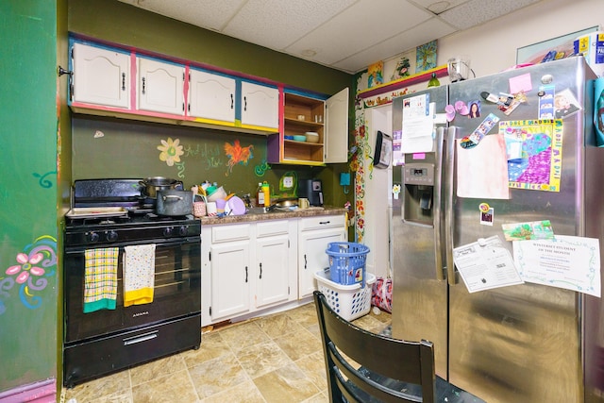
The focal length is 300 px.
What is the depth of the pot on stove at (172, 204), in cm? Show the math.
Endpoints: (155, 202), (193, 202)
Actual size ≈ 27.7 cm
Apparent size = 193 - 155 = 38 px
Distance from the camera = focal length × actual size / apparent size = 300 × 27.7 / 38 = 218.7 cm
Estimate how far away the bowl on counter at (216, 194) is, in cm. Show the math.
Endpoints: (207, 196), (226, 195)
Actual size ≈ 18.6 cm
Apparent size = √((226 - 207)² + (196 - 195)²) = 19 px
Distance from the camera = focal length × actual size / apparent size = 300 × 18.6 / 19 = 293.7 cm
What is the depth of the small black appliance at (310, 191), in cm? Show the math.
Endpoints: (310, 179), (310, 205)
Actual size ≈ 31.3 cm
Apparent size = 205 - 179 = 26 px
Distance from the camera = focal length × actual size / apparent size = 300 × 31.3 / 26 = 361.2 cm
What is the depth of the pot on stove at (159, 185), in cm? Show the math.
Endpoints: (139, 189), (183, 184)
Actual size ≈ 35.1 cm
Apparent size = √((183 - 139)² + (189 - 184)²) = 44 px
Distance from the camera = focal length × actual size / apparent size = 300 × 35.1 / 44 = 239.3 cm
